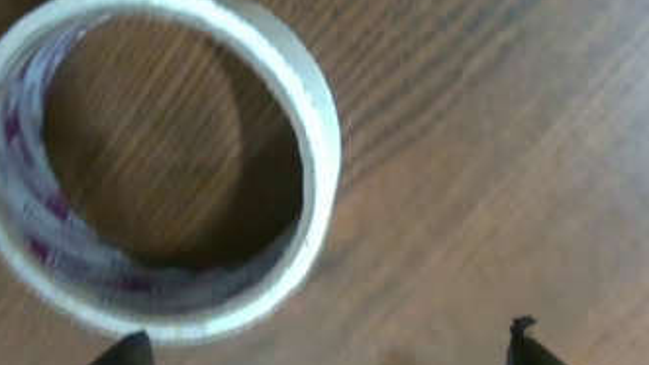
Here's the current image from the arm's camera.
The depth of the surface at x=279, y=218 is 18.0cm.
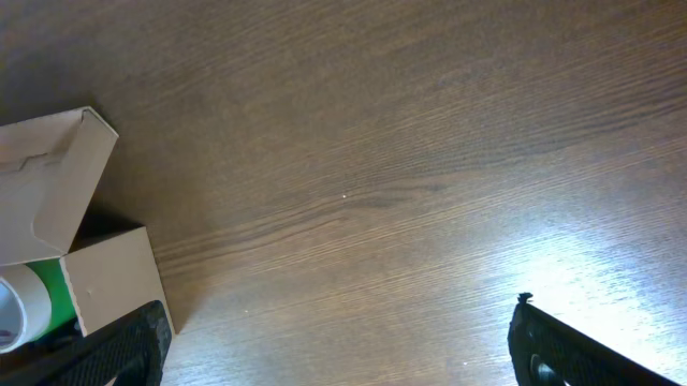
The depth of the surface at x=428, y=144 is 32.4cm.
